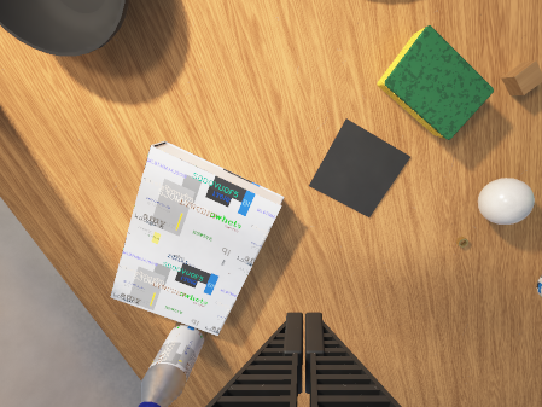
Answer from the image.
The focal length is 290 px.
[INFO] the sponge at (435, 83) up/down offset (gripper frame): 96 millimetres up.
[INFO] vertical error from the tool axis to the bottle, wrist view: 247 millimetres down.
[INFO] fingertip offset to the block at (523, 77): 227 millimetres right, 102 millimetres up and 245 millimetres forward.
